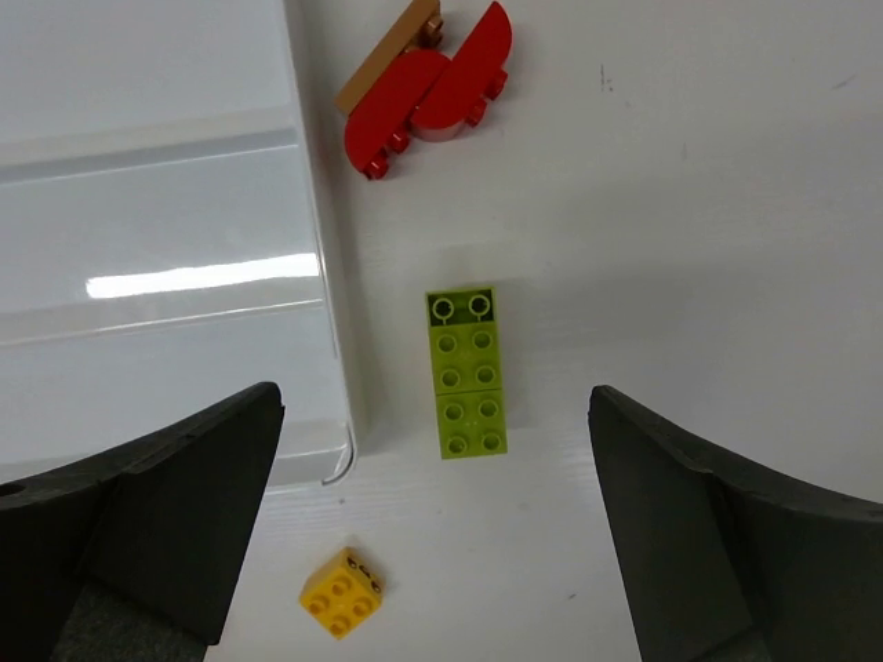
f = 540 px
Of the two objects the red lego at (476, 76) and the square yellow brick at (341, 593), which is at the smaller distance from the gripper's fingertips? the red lego
The square yellow brick at (341, 593) is the goal: which vertical direction on screen gets the lime green lego at (464, 344) there? down
Without moving the lime green lego at (464, 344), would the gripper need to be moved left to get in line with it? no
